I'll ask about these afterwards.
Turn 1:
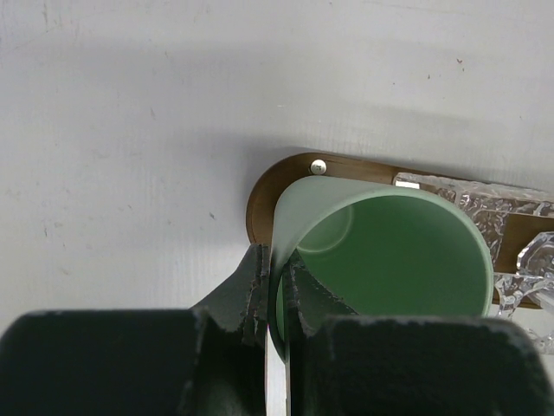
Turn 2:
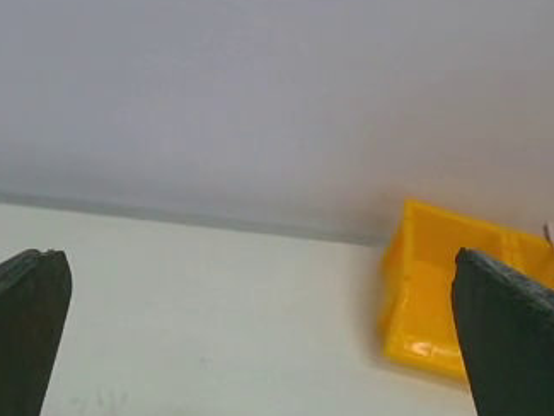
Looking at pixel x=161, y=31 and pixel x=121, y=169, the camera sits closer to pixel x=161, y=31.
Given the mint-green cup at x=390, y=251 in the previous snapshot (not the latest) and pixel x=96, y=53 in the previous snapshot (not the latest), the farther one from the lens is pixel x=96, y=53 in the previous snapshot (not the latest).
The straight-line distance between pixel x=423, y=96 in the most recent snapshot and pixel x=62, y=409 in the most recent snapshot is 45.6 cm.
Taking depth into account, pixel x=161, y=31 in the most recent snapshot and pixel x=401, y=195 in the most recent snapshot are 33.6 cm apart.
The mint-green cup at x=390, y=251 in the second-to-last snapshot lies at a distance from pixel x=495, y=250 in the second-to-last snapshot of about 14.6 cm.
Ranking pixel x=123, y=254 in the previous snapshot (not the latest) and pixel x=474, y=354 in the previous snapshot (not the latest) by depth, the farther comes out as pixel x=123, y=254 in the previous snapshot (not the latest).
